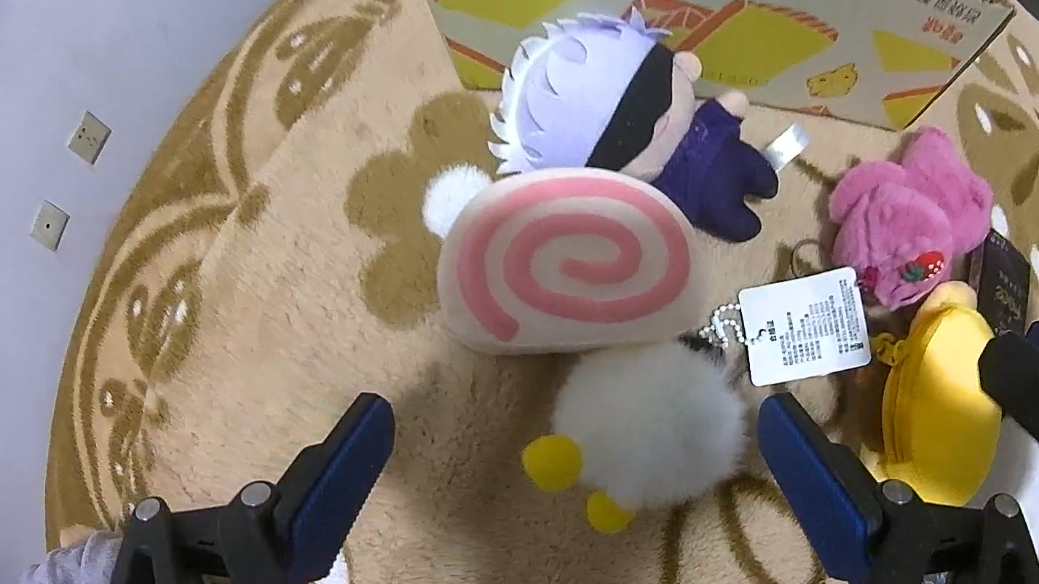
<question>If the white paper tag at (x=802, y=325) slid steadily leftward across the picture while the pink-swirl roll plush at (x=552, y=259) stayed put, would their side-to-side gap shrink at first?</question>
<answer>Yes</answer>
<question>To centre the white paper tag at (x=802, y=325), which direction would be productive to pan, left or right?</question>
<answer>Right</answer>
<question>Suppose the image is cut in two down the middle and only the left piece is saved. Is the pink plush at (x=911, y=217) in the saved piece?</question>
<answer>No</answer>
